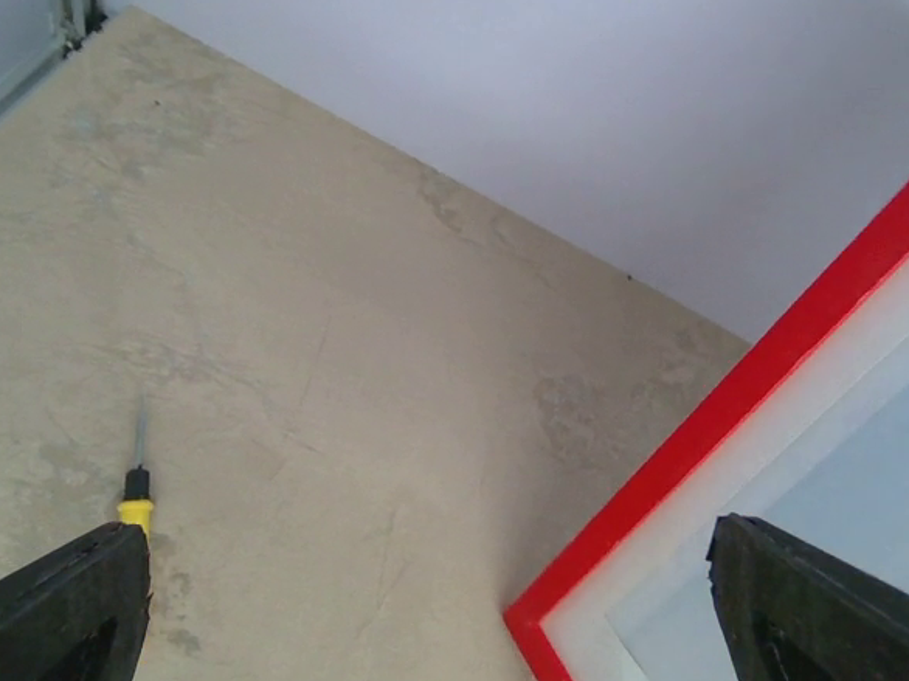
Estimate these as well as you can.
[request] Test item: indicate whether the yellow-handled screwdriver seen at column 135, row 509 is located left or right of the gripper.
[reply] The answer is left.
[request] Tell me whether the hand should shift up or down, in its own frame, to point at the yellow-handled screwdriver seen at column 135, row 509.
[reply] Shift down.
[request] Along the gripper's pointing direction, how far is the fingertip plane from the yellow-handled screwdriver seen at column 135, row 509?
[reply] About 190 millimeters along the axis.
